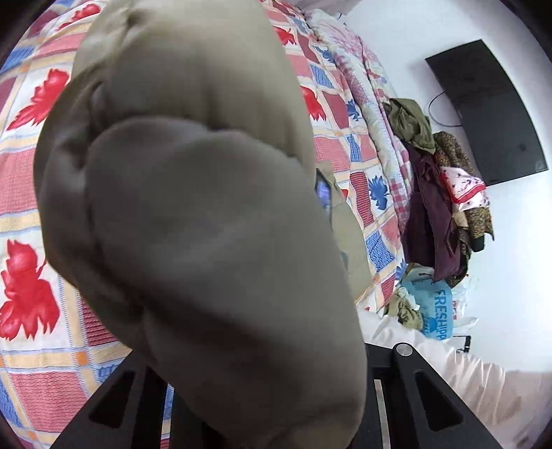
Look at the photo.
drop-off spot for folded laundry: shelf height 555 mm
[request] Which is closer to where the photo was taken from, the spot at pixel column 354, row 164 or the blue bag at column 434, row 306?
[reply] The spot at pixel column 354, row 164 sits closer.
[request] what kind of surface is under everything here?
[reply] it's a surface covered with a colorful patchwork-style cloth with red and blue leaf or flower shapes.
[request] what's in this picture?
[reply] a gripper camera view of a big grey-brown piece of fabric held up close over a patterned cloth, with a pile of clothes off to the right.
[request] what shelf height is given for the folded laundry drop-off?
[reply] the shelf height given is 555 mm.
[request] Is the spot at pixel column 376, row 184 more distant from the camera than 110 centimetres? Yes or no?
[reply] No.
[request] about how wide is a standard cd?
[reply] a standard cd is about 12 cm across.
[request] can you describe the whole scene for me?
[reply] a bunched-up grey-brown cloth fills much of the view, right in front of the dark gripper parts at the bottom. behind it is a checkered, patterned cloth in red, blue and cream. to the right there's a heap of dark and patterned fabrics with something light blue, next to a pale wall or floor and a dark flat panel.
